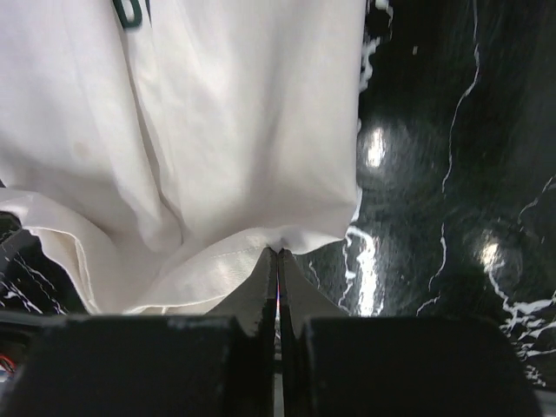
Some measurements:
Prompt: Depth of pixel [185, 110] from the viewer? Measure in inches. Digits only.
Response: 6.5

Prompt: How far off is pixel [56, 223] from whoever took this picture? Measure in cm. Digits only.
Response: 18.6

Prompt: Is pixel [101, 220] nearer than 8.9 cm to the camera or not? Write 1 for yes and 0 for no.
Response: 0

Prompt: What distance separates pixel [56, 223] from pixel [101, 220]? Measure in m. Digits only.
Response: 0.030

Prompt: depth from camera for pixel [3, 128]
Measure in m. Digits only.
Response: 0.203

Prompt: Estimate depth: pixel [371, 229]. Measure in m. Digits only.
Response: 0.200

